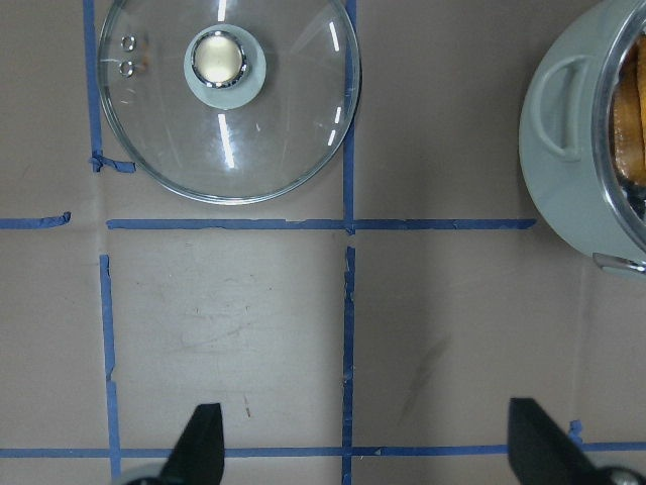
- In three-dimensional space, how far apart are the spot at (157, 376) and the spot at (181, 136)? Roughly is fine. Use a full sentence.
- The direct distance between the spot at (157, 376) and the spot at (181, 136) works out to 24 cm.
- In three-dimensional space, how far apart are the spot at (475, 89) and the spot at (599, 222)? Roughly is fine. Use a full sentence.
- The direct distance between the spot at (475, 89) and the spot at (599, 222) works out to 17 cm.
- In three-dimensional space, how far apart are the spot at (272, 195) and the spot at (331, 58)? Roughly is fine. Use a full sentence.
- The direct distance between the spot at (272, 195) and the spot at (331, 58) works out to 14 cm.
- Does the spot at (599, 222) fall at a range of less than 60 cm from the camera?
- yes
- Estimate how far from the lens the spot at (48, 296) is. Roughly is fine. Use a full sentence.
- The z-distance from the camera to the spot at (48, 296) is 46 cm.
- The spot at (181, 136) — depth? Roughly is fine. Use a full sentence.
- Looking through the camera, the spot at (181, 136) is about 44 cm away.
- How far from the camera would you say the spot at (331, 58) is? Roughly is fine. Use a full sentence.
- The image puts the spot at (331, 58) at a depth of 43 cm.
